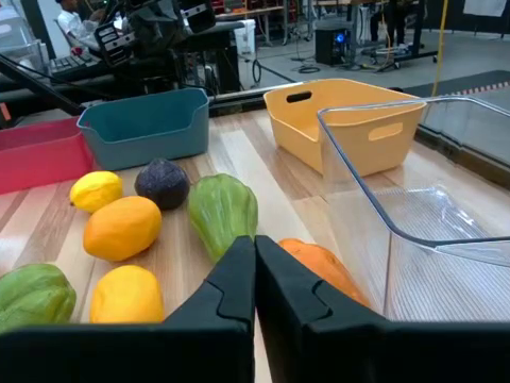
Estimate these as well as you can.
1. Should a stitched panorama frame go on the right or left edge to reveal more space on the yellow fruit at <126, 294>'s side of the gripper?
left
2. The yellow fruit at <126, 294> should sit in the middle of the final image. Trimming is not allowed, only adding canvas: which side, right or left?
left
